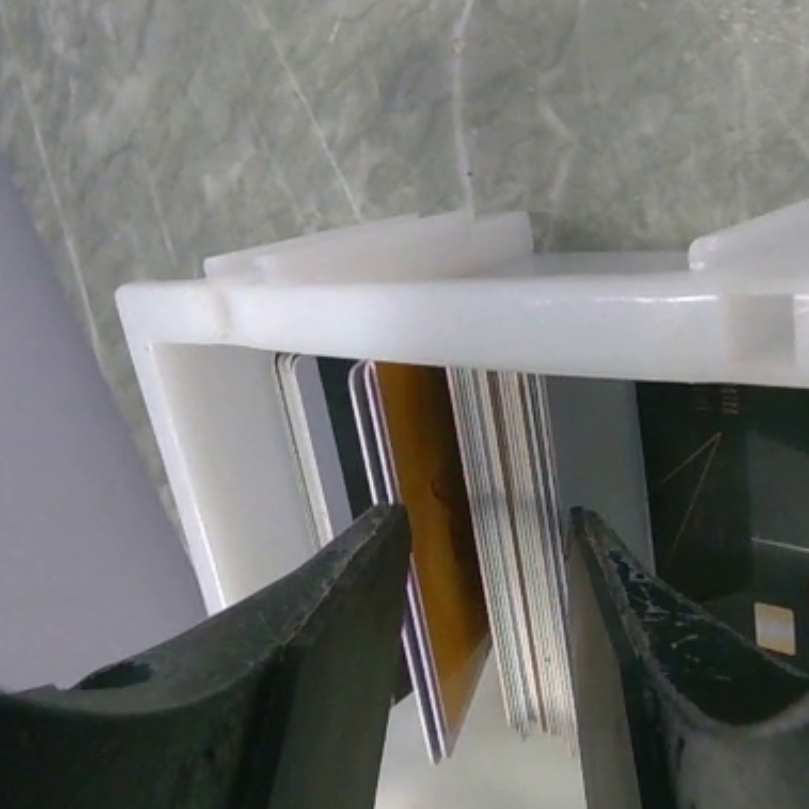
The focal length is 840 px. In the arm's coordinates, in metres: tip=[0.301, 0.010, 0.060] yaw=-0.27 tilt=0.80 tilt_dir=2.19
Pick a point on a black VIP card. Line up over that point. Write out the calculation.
Black VIP card: at (771, 481)
Where the gripper would land: (548, 514)
Offset right in the picture ≈ 0.028 m
Offset up in the picture ≈ 0.003 m
Picture right, in the arm's axes = (cos(yaw), sin(yaw)) = (cos(-0.27), sin(-0.27)) = (0.964, -0.267)
Picture up, in the arm's axes = (-sin(yaw), cos(yaw)) = (0.267, 0.964)
Move = offset right · picture right + offset up · picture up = 0.028 · (0.964, -0.267) + 0.003 · (0.267, 0.964) = (0.028, -0.005) m
New position = tip + move = (0.301, 0.010) + (0.028, -0.005) = (0.329, 0.005) m
Length of the move = √(0.028² + (-0.005)²) = 0.028 m
Lined up already (within 0.02 m)? 0.028 ≥ 0.02, so no
